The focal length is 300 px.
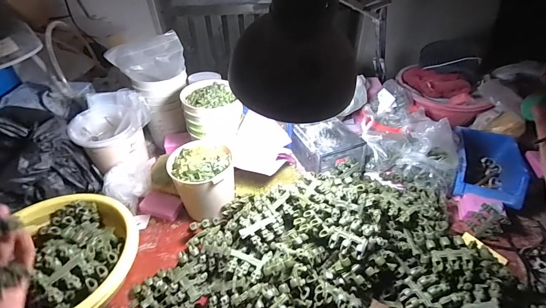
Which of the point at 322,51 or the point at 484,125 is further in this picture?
the point at 484,125

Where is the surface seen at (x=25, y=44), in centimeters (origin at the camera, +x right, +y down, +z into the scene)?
(-32.5, -14.4, 41.0)

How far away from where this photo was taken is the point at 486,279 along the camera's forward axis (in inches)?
15.76

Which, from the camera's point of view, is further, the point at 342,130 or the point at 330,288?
the point at 342,130

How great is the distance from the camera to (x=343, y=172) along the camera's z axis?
2.042 ft

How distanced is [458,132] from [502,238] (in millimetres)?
253

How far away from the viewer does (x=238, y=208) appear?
51.3 centimetres

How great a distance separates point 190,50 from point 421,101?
101.4cm

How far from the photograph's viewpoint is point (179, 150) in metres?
0.567

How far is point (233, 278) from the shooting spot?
43.5 cm

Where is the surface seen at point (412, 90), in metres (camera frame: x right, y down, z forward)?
(0.369, -0.166, 0.766)

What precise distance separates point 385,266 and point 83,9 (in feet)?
4.252

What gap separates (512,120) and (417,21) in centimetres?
75.2

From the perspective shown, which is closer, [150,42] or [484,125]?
[150,42]

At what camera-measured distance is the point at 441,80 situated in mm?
755

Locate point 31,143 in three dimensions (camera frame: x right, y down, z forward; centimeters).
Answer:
(-41.3, -1.7, 53.1)

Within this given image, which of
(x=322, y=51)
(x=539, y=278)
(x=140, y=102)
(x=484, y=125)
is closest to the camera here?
(x=322, y=51)

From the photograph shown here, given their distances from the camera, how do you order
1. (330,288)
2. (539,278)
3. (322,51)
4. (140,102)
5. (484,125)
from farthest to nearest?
1. (484,125)
2. (140,102)
3. (539,278)
4. (330,288)
5. (322,51)

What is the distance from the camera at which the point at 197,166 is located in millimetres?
523

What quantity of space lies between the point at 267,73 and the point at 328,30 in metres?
0.076

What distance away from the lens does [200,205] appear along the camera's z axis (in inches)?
21.67

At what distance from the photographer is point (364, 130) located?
2.241 feet

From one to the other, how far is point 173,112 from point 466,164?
0.635 m
